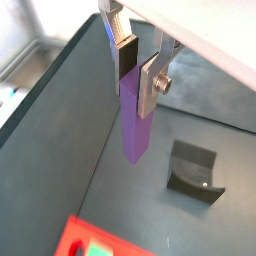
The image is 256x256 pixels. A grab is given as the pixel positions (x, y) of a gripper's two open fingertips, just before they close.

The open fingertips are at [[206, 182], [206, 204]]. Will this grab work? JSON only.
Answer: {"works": true}

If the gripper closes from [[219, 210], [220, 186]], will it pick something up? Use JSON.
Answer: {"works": false, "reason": "off_balance"}

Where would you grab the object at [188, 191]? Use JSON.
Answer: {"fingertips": [[199, 204], [200, 181]]}

